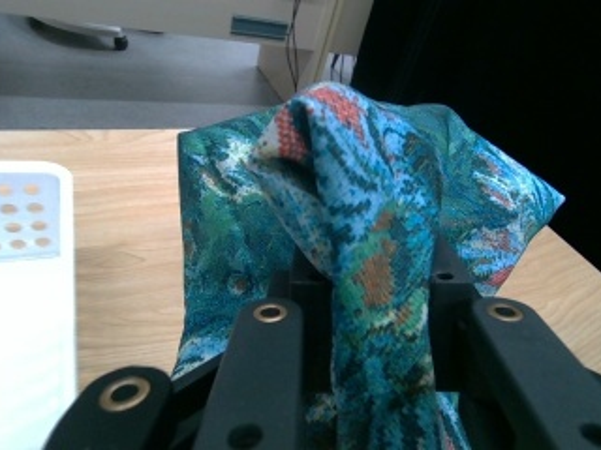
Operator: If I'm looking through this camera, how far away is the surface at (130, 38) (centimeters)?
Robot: Its depth is about 194.5 cm.
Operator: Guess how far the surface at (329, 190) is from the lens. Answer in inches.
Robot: 2.9 in from the camera.
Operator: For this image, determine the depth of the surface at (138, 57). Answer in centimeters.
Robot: Somewhere near 183.0 cm.
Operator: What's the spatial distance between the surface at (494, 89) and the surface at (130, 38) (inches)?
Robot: Estimated: 64.4 in.
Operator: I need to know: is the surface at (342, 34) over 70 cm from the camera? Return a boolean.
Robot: true
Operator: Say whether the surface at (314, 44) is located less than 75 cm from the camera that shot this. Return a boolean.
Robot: false
